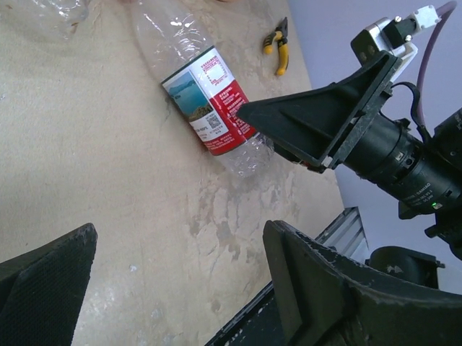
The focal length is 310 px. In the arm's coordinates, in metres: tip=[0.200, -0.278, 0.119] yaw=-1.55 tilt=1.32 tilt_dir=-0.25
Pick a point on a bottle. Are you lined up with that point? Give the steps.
Bottle: at (189, 68)
Spot straight below the gripper: (77, 247)
Offset right in the image ≈ 0.060 m
Offset up in the image ≈ 0.165 m
Image right, in the arm's axes = (cos(yaw), sin(yaw)) = (cos(-1.55), sin(-1.55)) = (0.021, -1.000)
Image up, in the arm's axes = (-sin(yaw), cos(yaw)) = (1.000, 0.021)
Move = offset right × image right + offset up × image up = 0.060 × (0.021, -1.000) + 0.165 × (1.000, 0.021) = (0.166, -0.057) m
Goal = tip + move = (0.200, -0.278) + (0.166, -0.057) = (0.366, -0.335) m
Length of the move = √(0.166² + (-0.057)²) = 0.176 m
Lined up (within 0.02 m)? 0.176 ≥ 0.02, so no
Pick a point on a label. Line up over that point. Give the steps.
Label: at (202, 86)
Spot straight below the gripper: (77, 247)
Offset right in the image ≈ 0.075 m
Offset up in the image ≈ 0.151 m
Image right, in the arm's axes = (cos(yaw), sin(yaw)) = (cos(-1.55), sin(-1.55)) = (0.021, -1.000)
Image up, in the arm's axes = (-sin(yaw), cos(yaw)) = (1.000, 0.021)
Move = offset right × image right + offset up × image up = 0.075 × (0.021, -1.000) + 0.151 × (1.000, 0.021) = (0.153, -0.072) m
Goal = tip + move = (0.200, -0.278) + (0.153, -0.072) = (0.353, -0.350) m
Length of the move = √(0.153² + (-0.072)²) = 0.169 m
Already lined up (within 0.02 m)? 0.169 ≥ 0.02, so no
